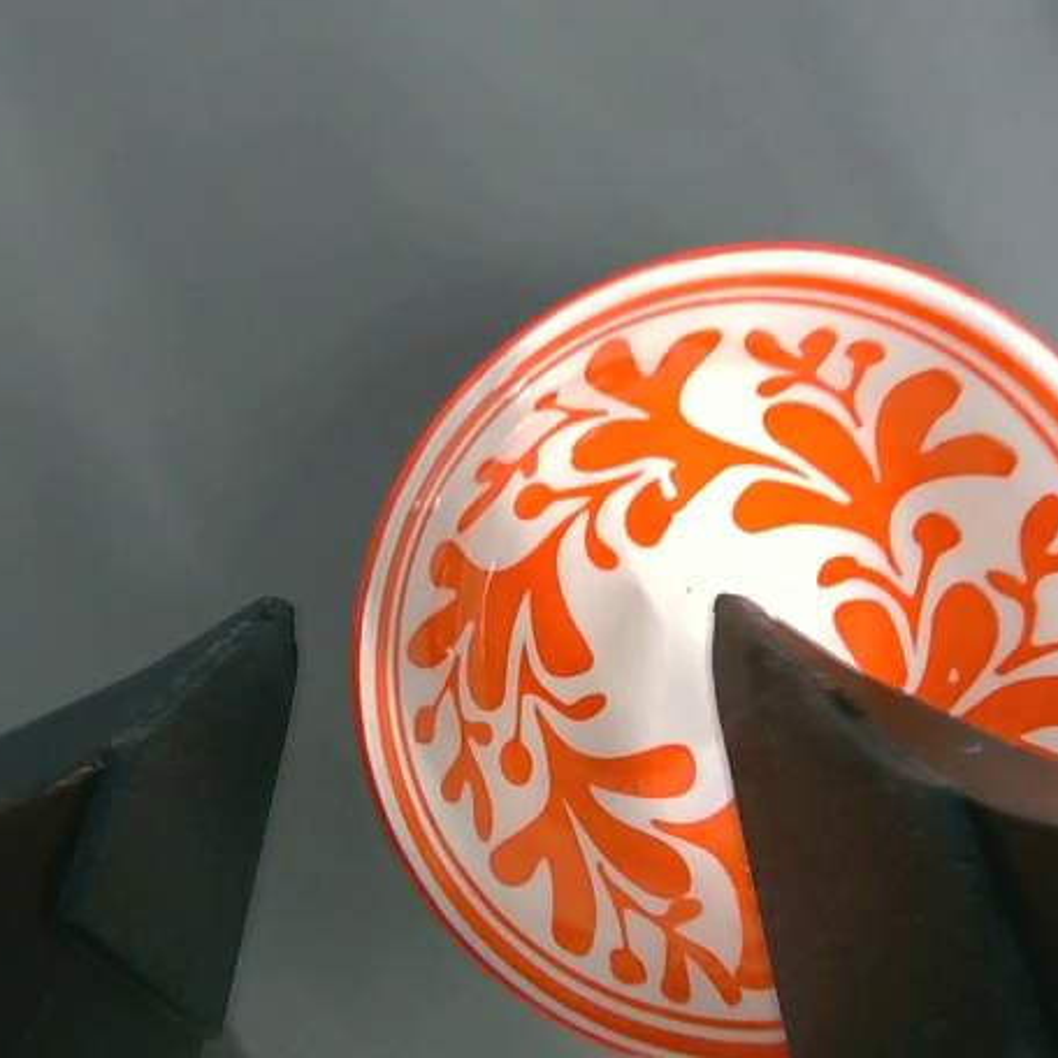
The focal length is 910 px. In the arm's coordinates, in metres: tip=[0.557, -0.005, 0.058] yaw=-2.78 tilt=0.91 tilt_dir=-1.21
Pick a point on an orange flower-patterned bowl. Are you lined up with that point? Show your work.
Orange flower-patterned bowl: pixel (820, 432)
Where the gripper would land if lowered vertically: (500, 616)
Error right in the image ≈ 0.055 m
Error up in the image ≈ 0.032 m
Image right, in the arm's axes = (cos(yaw), sin(yaw)) = (cos(-2.78), sin(-2.78)) = (-0.935, -0.354)
Image up, in the arm's axes = (-sin(yaw), cos(yaw)) = (0.354, -0.935)
Move = error right · image right + error up · image up = 0.055 · (-0.935, -0.354) + 0.032 · (0.354, -0.935) = (-0.040, -0.049) m
Goal = tip + move = (0.557, -0.005) + (-0.040, -0.049) = (0.517, -0.054) m
Distance to move = √((-0.040)² + (-0.049)²) = 0.063 m
Lined up (within 0.02 m)? 0.063 ≥ 0.02, so no
